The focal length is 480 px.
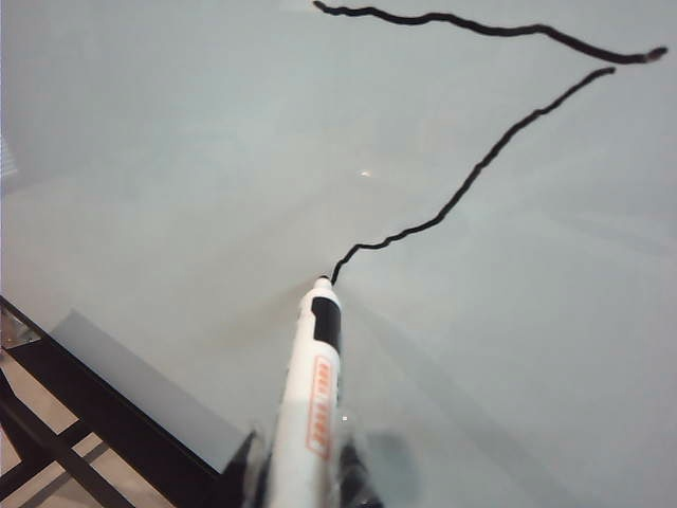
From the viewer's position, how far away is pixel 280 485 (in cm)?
8.1

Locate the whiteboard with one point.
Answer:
[160, 160]

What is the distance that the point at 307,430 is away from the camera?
0.314 ft

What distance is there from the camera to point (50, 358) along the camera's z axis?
0.476 m

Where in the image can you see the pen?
(313, 398)

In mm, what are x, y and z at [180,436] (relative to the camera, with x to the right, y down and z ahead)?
(-135, 151, 398)

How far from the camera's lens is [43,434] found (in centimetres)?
83.8

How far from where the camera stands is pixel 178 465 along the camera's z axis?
1.285 ft

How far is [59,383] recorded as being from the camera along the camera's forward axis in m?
0.452

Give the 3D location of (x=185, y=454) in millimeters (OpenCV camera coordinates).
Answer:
(-131, 166, 397)

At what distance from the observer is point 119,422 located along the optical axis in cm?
42.2

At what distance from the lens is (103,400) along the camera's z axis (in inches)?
17.29
